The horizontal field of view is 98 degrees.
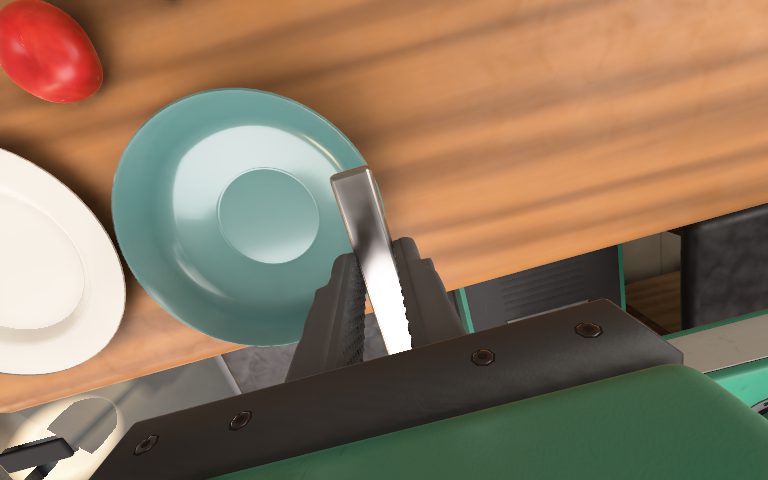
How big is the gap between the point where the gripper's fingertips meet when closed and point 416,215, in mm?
157

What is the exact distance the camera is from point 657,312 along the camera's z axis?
103.2 cm

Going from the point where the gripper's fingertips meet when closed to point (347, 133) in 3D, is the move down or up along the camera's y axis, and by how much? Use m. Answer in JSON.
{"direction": "up", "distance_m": 0.112}

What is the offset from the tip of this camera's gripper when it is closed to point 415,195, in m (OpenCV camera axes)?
(0.034, -0.058, 0.142)

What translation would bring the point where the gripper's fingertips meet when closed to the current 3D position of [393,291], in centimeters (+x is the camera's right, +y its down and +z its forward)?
(0.8, 1.5, 0.1)

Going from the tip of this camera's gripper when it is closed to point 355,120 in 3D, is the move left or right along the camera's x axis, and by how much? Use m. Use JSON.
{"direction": "left", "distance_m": 0.023}

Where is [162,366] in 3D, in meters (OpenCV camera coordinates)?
(-0.251, 0.143, 0.378)

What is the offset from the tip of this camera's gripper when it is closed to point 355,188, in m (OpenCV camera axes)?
(-0.011, -0.040, -0.017)

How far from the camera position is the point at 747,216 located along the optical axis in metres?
0.67

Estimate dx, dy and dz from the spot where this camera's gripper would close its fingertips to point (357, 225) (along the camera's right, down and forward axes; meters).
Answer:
(-0.011, -0.022, -0.011)

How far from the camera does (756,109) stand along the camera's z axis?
1.034 ft

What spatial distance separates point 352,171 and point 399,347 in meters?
0.11

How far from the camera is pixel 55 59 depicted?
243mm

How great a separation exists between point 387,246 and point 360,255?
15 mm

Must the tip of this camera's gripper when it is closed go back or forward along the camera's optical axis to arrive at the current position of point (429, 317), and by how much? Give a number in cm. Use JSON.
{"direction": "back", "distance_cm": 8.4}

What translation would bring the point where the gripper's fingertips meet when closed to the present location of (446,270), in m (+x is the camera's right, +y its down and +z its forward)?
(0.069, 0.018, 0.168)

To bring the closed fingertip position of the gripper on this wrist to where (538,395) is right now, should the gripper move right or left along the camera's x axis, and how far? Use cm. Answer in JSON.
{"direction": "right", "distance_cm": 2.8}

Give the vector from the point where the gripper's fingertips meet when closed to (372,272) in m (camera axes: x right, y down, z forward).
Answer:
(-0.003, 0.004, -0.003)

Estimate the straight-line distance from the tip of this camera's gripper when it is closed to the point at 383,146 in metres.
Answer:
0.16
